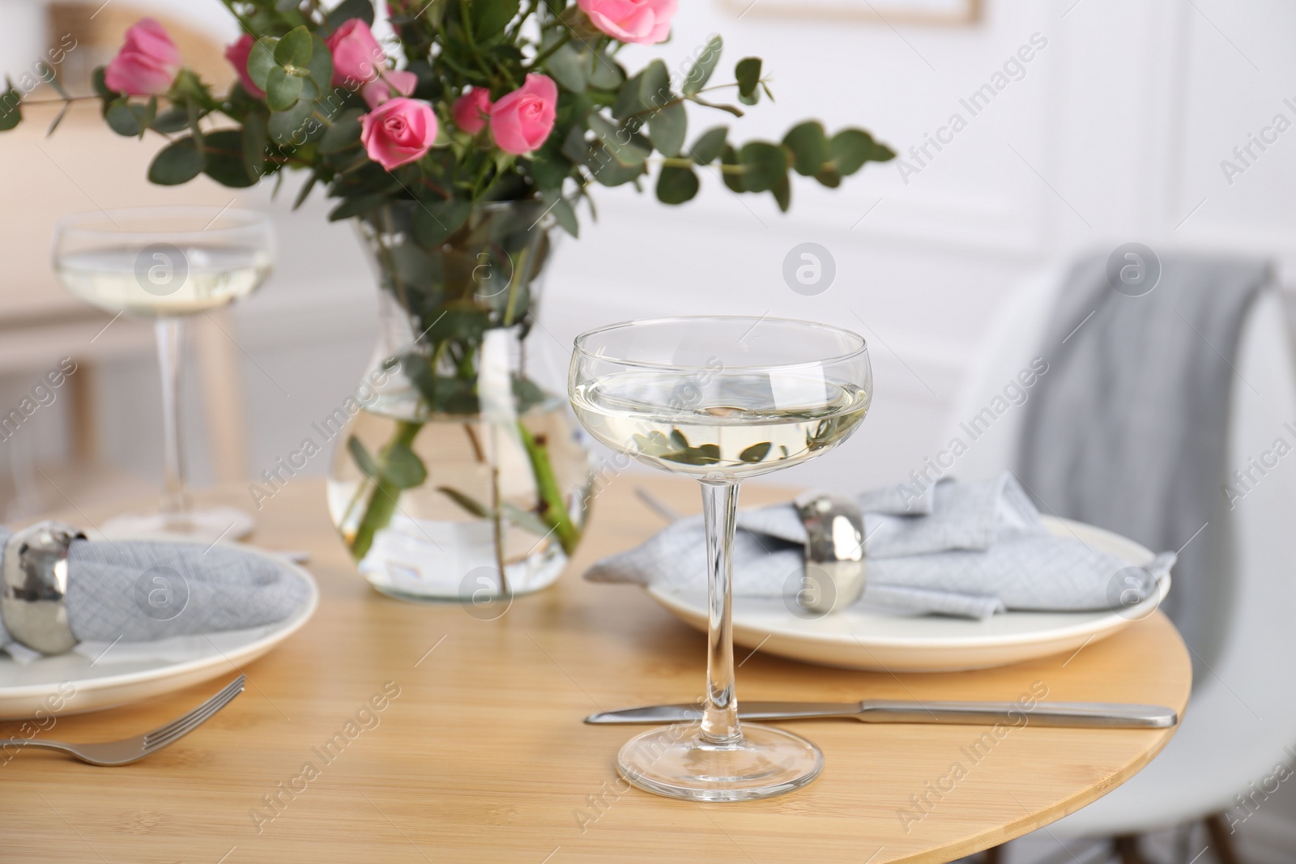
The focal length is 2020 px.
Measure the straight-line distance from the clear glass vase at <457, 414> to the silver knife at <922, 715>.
approximately 26.6 centimetres

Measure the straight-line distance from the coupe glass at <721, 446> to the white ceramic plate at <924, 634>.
approximately 18.6 centimetres

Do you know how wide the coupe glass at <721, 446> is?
approximately 10.0 centimetres

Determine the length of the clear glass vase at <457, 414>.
approximately 18.3 centimetres

